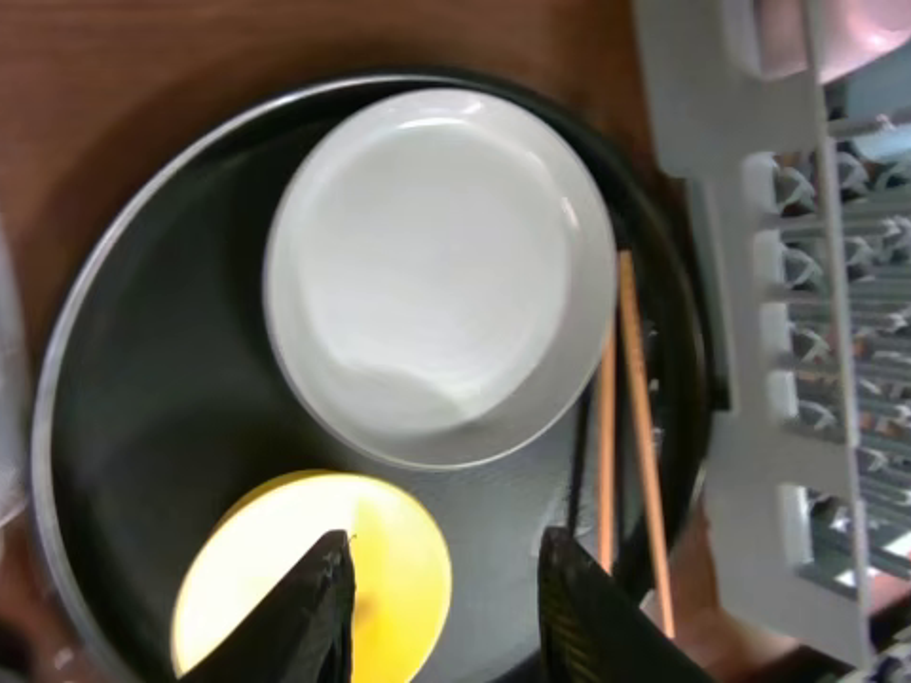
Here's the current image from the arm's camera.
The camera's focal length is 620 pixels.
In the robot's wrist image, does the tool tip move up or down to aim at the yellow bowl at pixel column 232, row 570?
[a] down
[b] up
a
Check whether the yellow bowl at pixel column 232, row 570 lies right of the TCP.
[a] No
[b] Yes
a
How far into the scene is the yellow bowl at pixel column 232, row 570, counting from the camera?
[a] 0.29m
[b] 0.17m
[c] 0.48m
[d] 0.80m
a
